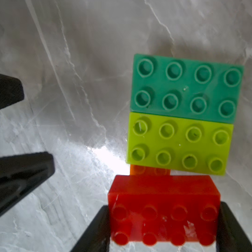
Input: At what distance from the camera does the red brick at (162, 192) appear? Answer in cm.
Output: 8.4
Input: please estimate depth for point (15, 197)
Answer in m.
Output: 0.082
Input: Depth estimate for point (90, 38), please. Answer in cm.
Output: 13.4
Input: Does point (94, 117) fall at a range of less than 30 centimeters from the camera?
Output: Yes.
